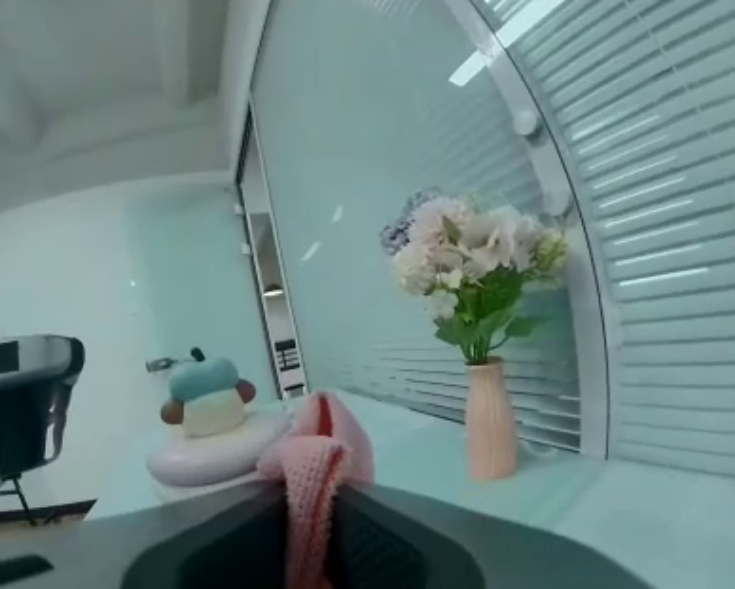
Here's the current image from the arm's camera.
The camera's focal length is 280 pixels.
How far into the scene is pixel (430, 216), counting from the camera? Give it in centimeters. Answer: 26.4
What depth does the camera see pixel (129, 142) at? Give it in centimeters. Answer: 191.1
Figure out whether pixel (93, 381) or pixel (412, 360) is nearer the camera. Answer: pixel (412, 360)
